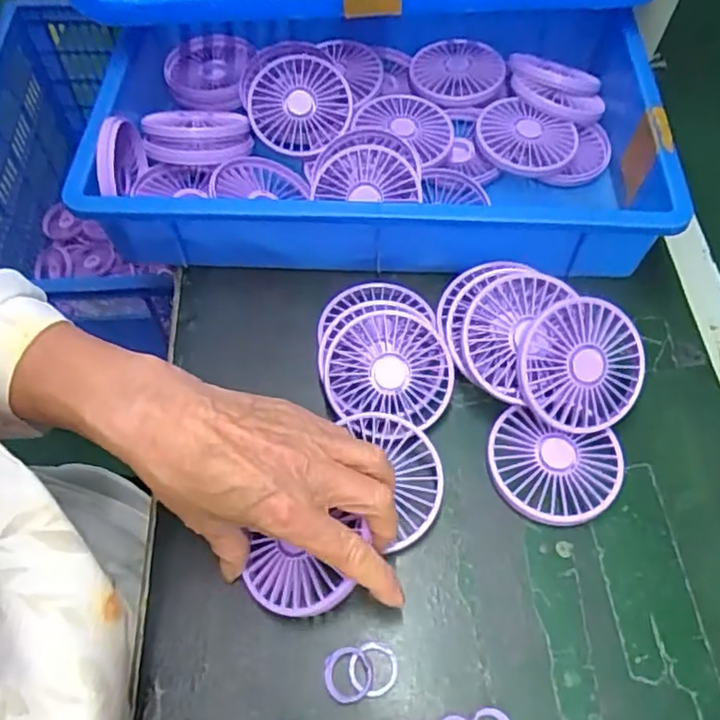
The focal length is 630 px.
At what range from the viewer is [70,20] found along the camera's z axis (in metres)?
1.17

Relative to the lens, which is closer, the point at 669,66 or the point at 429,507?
the point at 429,507

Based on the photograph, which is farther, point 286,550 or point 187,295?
point 187,295

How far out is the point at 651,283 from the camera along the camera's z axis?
0.48 meters

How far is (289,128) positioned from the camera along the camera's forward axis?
0.55 meters

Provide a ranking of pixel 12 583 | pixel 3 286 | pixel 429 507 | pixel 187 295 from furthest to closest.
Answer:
1. pixel 187 295
2. pixel 429 507
3. pixel 3 286
4. pixel 12 583

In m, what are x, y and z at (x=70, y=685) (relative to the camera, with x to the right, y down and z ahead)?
(-0.113, 0.128, 0.252)

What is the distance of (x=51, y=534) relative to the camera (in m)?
0.26

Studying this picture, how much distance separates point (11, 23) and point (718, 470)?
1370 mm

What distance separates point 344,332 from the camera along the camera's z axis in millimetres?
442

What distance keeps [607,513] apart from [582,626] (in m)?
0.07

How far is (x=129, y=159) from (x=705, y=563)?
508 millimetres

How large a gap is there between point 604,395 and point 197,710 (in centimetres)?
31.1

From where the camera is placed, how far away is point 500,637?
367mm

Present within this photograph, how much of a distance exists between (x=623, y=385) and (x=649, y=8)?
360 mm

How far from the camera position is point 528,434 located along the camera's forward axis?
418 millimetres

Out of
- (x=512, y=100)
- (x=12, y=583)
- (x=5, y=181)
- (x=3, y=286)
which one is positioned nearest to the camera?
(x=12, y=583)

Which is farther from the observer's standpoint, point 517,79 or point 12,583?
point 517,79

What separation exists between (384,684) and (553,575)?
0.396ft

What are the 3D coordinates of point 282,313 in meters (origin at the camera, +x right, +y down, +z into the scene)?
(-0.058, -0.035, 0.479)

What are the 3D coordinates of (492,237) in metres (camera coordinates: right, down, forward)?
(0.096, -0.089, 0.458)

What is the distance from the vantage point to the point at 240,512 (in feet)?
1.04

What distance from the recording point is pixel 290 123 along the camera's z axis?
1.772ft
